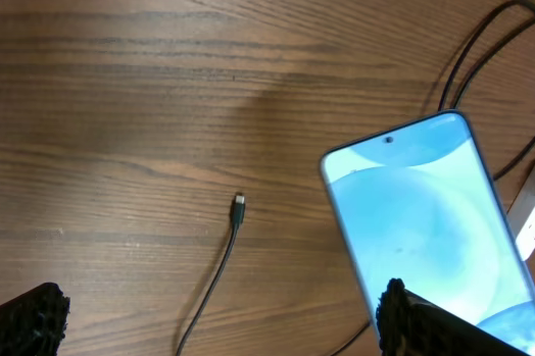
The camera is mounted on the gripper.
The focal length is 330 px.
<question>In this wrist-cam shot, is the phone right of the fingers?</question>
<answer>yes</answer>
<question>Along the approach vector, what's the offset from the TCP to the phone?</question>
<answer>The phone lies ahead of the gripper tips, along the gripper axis, by 2.7 in.</answer>
